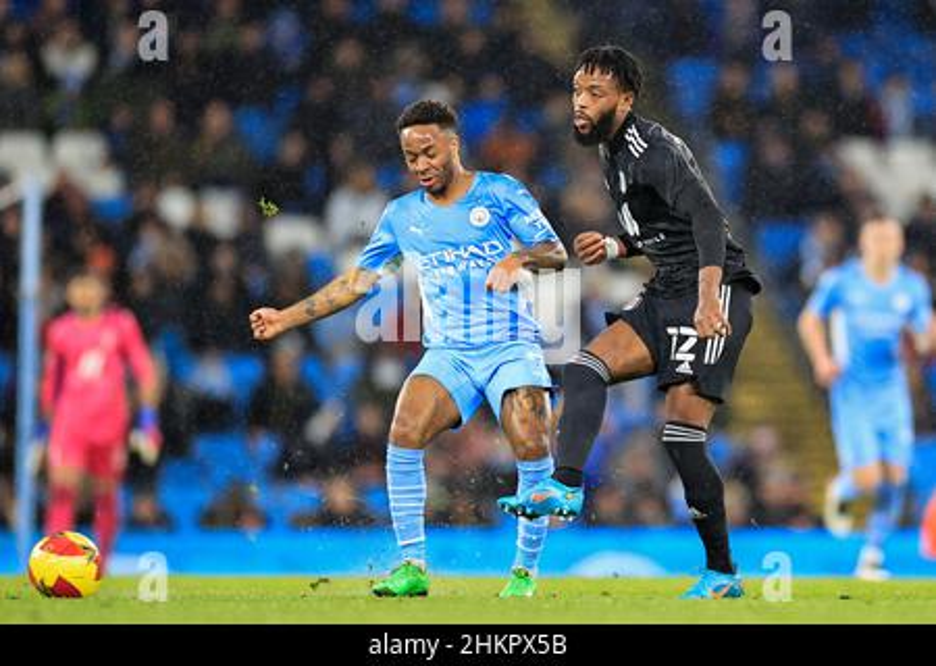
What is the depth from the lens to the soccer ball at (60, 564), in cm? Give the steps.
Edge pixels: (27, 564), (101, 564)
Physical size across the view ≈ 27.1 cm
Size in the image = 101 - 27 = 74 px
Focal length ≈ 1850 px
Depth = focal length × physical size / size in the image = 1850 × 27.1 / 74 = 677.5 cm
